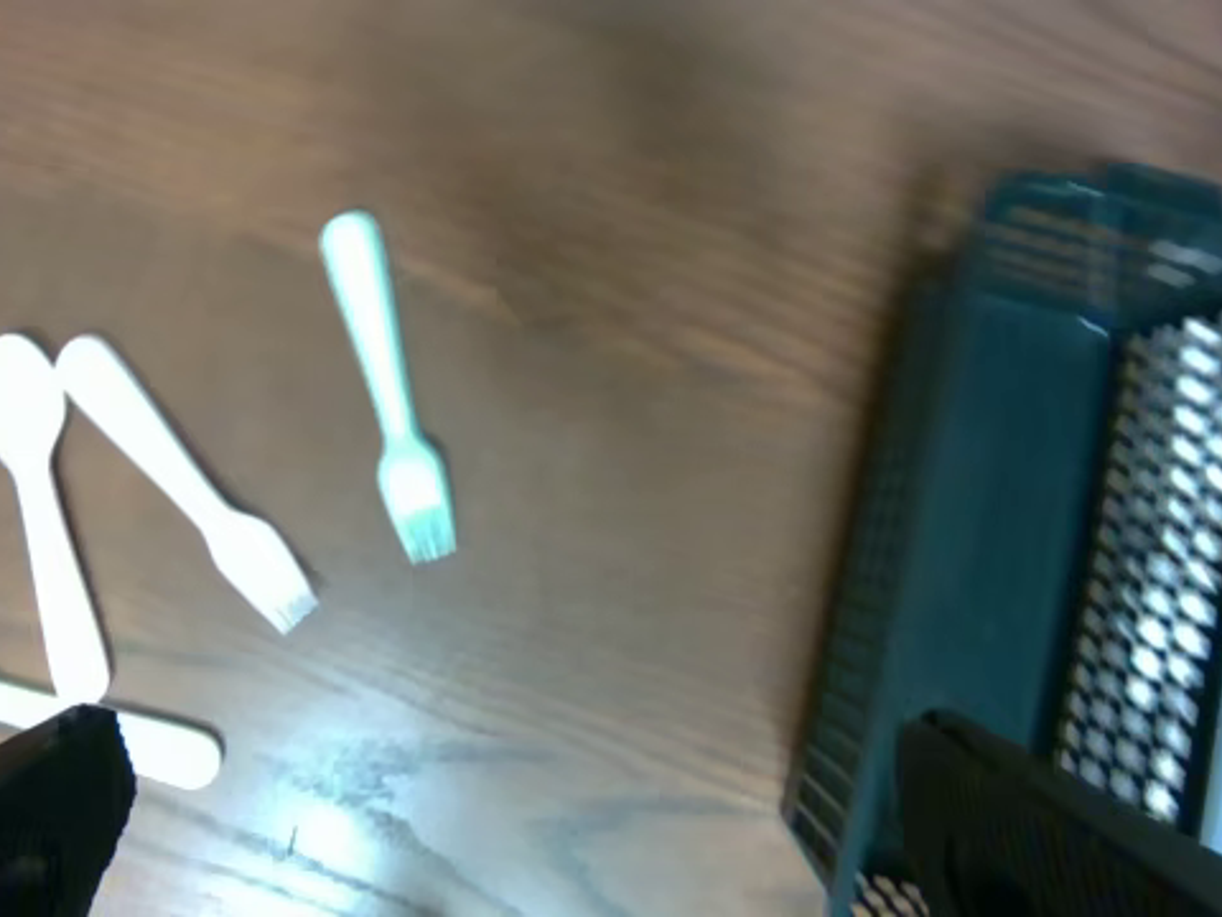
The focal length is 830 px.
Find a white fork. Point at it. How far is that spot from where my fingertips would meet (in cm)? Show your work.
Where the fingertips would meet: at (494, 752), depth ≈ 9.5 cm
White fork: at (413, 487), depth ≈ 36.4 cm
Forward = object depth - fingertip depth = 36.4 - 9.5 = 26.9 cm
Right of the fingertips ≈ -3.8 cm
Down from the fingertips ≈ -2.1 cm
Straight-line distance = √(forward² + right² + down²) = √(26.9² + (-3.8)² + (-2.1)²) = 27.2 cm
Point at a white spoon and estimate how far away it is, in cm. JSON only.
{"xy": [19, 385], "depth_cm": 36.4}
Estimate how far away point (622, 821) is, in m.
0.364
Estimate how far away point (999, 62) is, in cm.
39.4
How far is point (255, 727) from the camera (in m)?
0.361
